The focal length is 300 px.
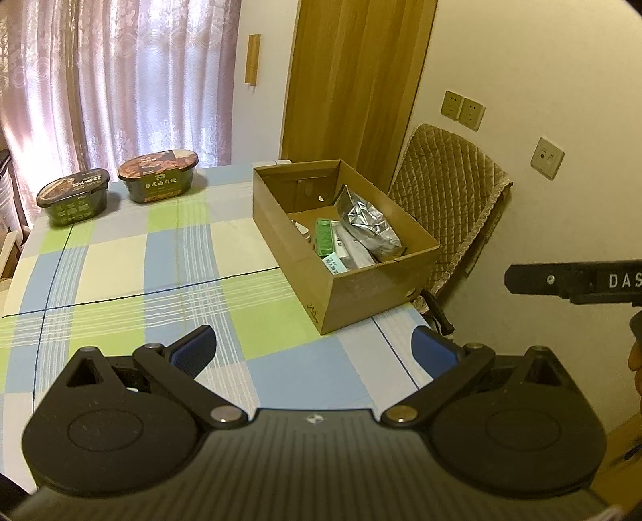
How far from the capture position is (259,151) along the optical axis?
1.11 m

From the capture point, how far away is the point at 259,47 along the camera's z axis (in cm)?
92.4

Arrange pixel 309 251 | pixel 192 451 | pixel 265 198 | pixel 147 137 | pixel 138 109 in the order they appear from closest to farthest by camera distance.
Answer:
1. pixel 192 451
2. pixel 309 251
3. pixel 265 198
4. pixel 138 109
5. pixel 147 137

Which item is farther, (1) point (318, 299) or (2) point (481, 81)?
(2) point (481, 81)

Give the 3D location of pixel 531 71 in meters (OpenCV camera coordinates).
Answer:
(0.590, -0.504, 0.539)

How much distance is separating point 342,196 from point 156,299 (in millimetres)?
402

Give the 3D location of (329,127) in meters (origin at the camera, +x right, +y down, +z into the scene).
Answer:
(0.047, -0.419, 0.915)

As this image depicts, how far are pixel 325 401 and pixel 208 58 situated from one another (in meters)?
1.59

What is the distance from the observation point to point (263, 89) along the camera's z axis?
0.96 metres

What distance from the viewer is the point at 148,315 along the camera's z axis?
43.1cm

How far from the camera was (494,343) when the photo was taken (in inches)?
33.84

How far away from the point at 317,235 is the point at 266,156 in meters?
0.61

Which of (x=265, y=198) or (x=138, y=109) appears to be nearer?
(x=265, y=198)

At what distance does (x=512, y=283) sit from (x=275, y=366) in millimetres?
337

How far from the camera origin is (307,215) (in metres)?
0.70

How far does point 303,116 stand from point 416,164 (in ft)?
1.38

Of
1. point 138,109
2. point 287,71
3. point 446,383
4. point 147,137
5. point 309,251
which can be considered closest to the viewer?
point 446,383

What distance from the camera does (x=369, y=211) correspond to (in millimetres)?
571

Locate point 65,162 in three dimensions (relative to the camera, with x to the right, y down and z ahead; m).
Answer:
(-1.330, -0.495, 1.124)

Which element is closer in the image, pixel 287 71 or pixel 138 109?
pixel 287 71

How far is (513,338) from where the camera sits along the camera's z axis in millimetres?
786

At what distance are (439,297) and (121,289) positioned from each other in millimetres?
1035

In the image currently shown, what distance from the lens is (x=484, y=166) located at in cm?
73.2
